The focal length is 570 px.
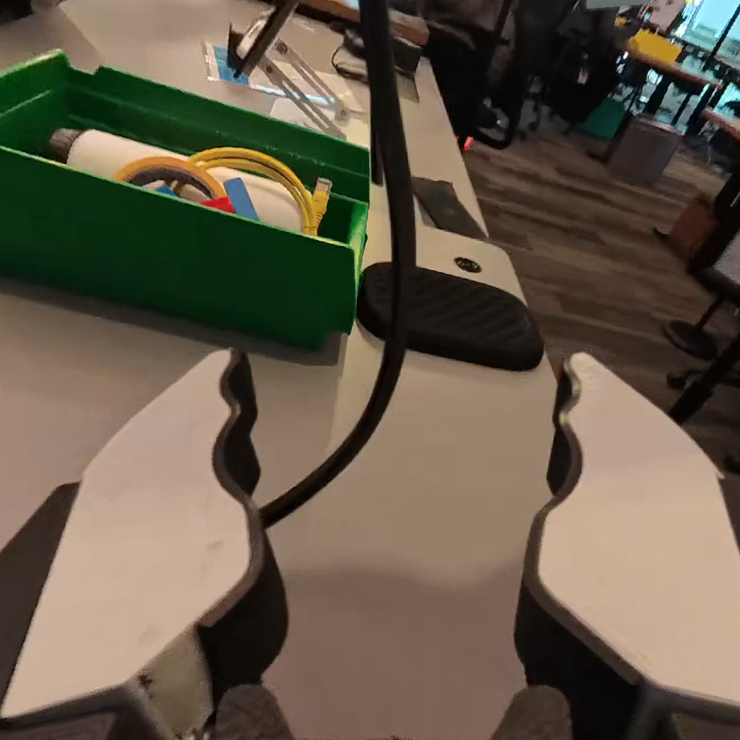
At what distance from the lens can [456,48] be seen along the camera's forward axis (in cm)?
191.0

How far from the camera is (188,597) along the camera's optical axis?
71 millimetres

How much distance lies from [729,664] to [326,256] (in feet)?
1.184

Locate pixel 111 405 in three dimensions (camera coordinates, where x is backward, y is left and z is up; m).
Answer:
(-0.368, 0.159, -0.024)

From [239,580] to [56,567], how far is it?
0.079 ft

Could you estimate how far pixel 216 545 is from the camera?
7.8 centimetres

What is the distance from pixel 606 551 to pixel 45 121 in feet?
1.920

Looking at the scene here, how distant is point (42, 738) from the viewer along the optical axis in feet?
0.189

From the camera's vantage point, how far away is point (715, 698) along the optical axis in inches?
2.23

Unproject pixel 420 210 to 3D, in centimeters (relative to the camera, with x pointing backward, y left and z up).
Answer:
(-83.9, -8.1, 23.0)

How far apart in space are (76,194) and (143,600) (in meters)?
0.376

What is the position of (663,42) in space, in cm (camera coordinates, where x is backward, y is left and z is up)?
(-390.3, -205.8, 225.8)

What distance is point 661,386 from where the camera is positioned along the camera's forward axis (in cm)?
196.9

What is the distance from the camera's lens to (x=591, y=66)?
165.54 inches

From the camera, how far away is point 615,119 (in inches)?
185.96

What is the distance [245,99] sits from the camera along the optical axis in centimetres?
98.6
